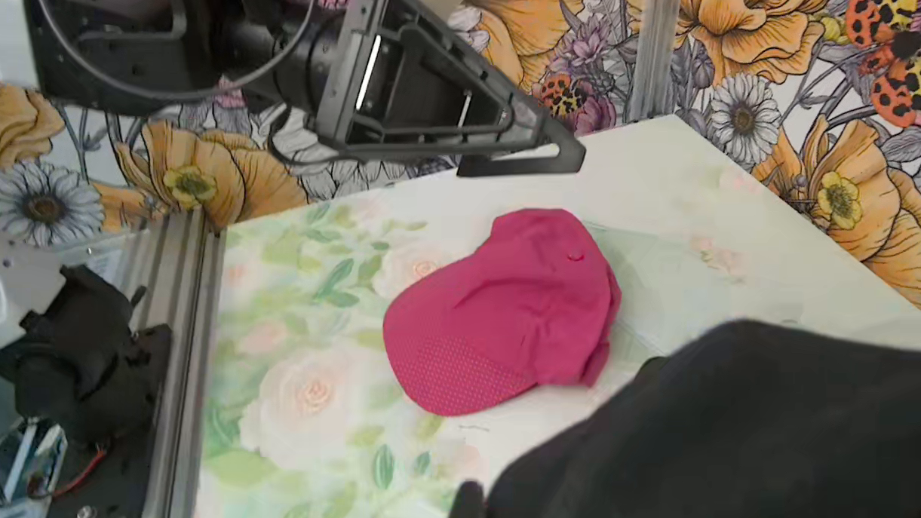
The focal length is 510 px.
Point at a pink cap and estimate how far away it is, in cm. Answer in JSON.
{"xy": [501, 325], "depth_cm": 46.6}
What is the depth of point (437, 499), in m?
0.401
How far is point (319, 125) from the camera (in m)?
0.208
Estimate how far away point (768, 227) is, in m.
0.624
